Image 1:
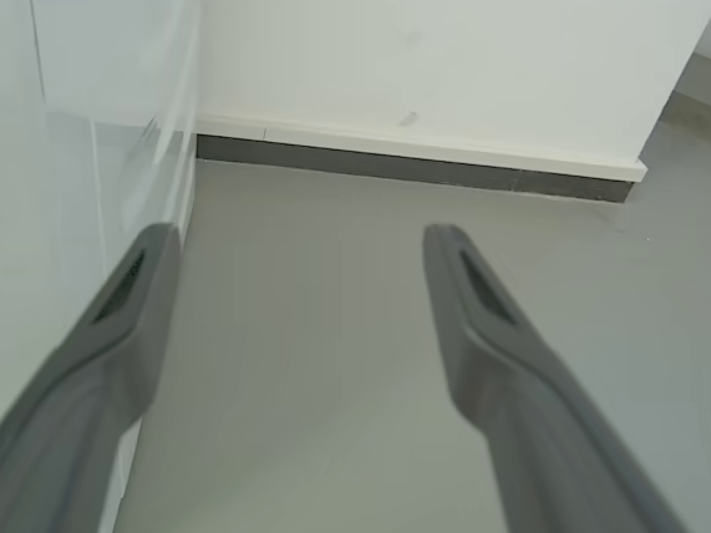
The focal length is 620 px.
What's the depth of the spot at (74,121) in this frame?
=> ~0.254 metres
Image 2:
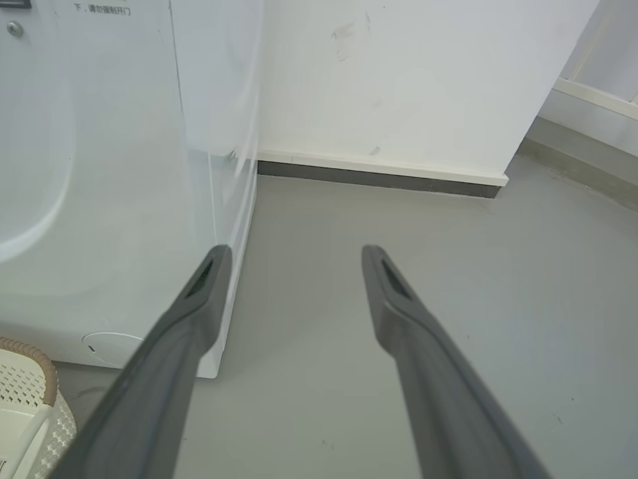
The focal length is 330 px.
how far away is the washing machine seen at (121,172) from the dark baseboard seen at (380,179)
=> ~0.785 metres
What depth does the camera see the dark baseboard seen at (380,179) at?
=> ~0.933 metres
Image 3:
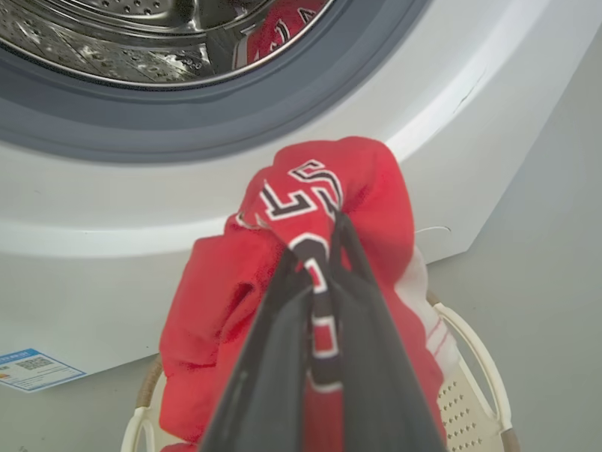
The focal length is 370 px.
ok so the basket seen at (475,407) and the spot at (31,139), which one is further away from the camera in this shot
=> the basket seen at (475,407)
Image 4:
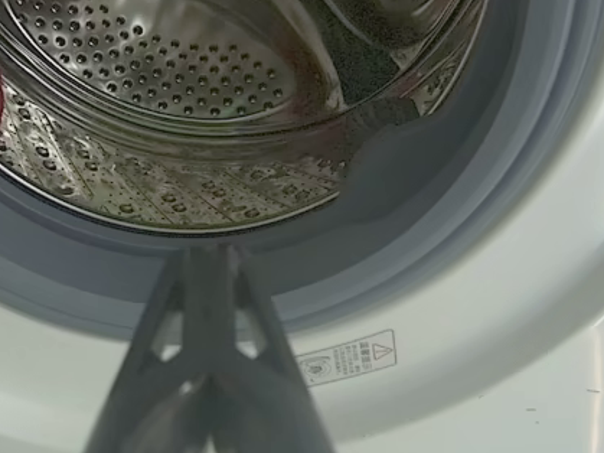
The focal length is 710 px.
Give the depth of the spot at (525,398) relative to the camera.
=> ~0.386 metres
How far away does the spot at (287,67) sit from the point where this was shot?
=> ~0.705 metres
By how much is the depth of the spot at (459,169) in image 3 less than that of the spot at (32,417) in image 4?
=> 0.054 metres
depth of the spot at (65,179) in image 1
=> ~0.252 metres
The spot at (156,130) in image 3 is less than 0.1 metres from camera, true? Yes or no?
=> no
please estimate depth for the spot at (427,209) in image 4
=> ~0.340 metres
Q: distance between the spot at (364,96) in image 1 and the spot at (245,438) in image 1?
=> ~0.518 metres
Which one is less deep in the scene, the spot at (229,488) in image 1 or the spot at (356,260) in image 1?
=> the spot at (229,488) in image 1
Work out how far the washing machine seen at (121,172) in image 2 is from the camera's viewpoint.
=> ~0.224 metres
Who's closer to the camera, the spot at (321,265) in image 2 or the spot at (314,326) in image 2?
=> the spot at (314,326) in image 2
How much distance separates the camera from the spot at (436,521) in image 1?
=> ~0.579 metres
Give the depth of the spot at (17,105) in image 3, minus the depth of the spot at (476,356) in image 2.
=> -0.379 metres
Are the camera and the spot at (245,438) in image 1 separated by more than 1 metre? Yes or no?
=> no
